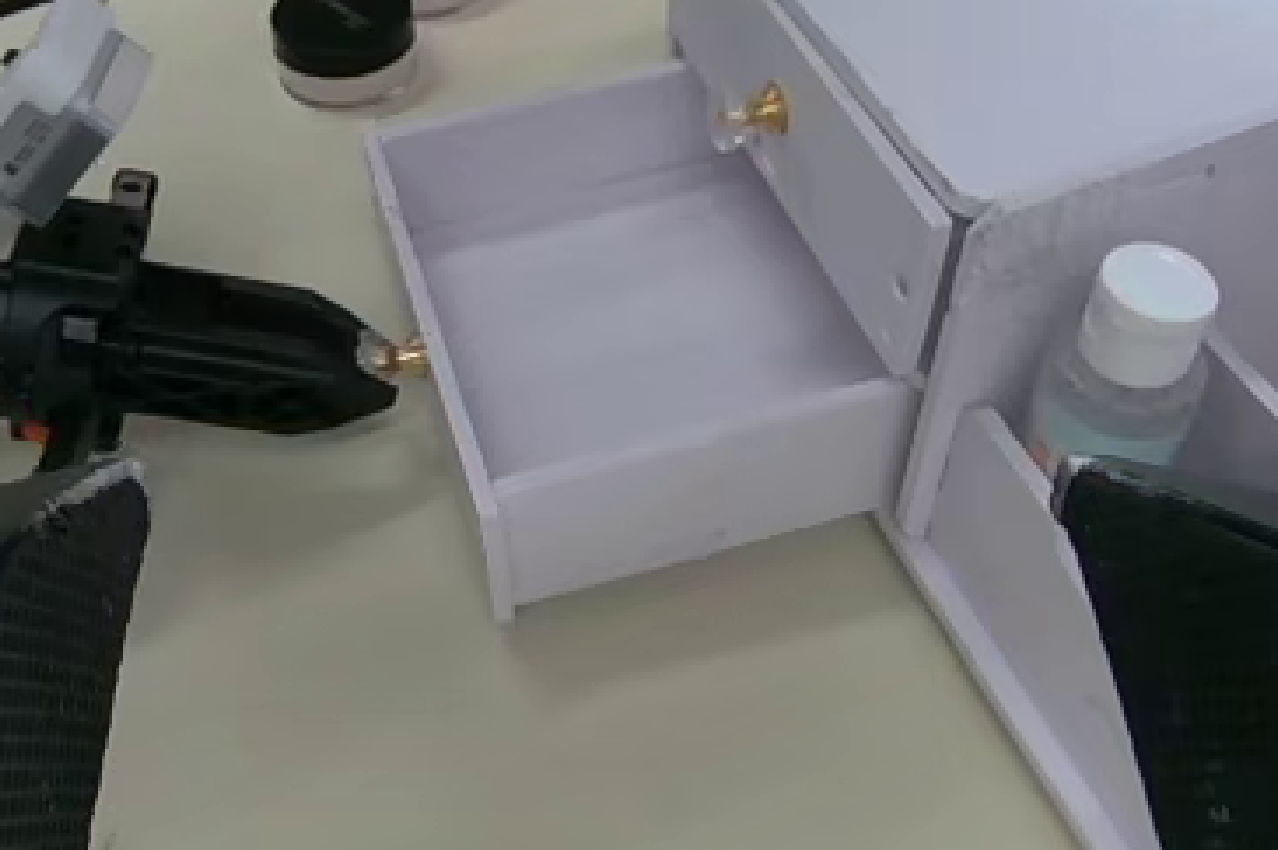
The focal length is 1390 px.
[request] checking depth order, the compact at (341, 33) or the white cap at (1153, 306) nearer the camera?
[reply] white cap
[request] Tell me how wide the white cap at (1153, 306) is. I need it in cm.
[reply] 2.1
[request] What's the distance between the white cap at (1153, 306) and the compact at (341, 33) (cm)?
[reply] 30.7
